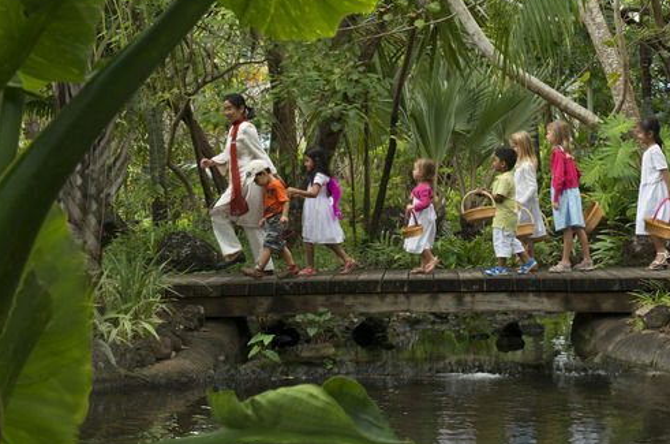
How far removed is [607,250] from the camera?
13572mm

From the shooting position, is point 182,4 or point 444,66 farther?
point 444,66

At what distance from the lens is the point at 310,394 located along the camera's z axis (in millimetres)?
1942

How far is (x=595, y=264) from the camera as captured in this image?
1327 cm

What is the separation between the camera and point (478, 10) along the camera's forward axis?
1384cm

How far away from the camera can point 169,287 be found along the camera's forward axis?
36.6ft

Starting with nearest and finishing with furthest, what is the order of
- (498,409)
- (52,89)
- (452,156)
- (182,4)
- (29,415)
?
(182,4), (29,415), (498,409), (52,89), (452,156)

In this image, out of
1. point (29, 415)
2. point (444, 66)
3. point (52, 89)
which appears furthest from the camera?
point (444, 66)

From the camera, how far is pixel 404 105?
15405mm

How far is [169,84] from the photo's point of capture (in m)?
12.6

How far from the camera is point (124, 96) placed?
1756mm

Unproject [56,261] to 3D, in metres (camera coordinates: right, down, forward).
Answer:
(-0.49, 0.07, 2.19)

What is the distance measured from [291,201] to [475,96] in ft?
9.84

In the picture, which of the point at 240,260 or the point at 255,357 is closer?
the point at 255,357

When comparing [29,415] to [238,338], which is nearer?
[29,415]

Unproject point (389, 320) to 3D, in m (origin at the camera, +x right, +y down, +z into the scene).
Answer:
(0.62, 1.09, 13.60)

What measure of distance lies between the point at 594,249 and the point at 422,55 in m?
3.01

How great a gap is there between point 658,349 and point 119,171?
585cm

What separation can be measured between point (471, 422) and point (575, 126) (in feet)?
40.1

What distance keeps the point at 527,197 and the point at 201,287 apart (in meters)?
3.16

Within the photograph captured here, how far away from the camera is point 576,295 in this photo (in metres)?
11.2

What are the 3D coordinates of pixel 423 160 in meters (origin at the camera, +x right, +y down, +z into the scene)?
(0.85, -0.59, 11.58)

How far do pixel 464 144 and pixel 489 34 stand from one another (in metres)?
3.27
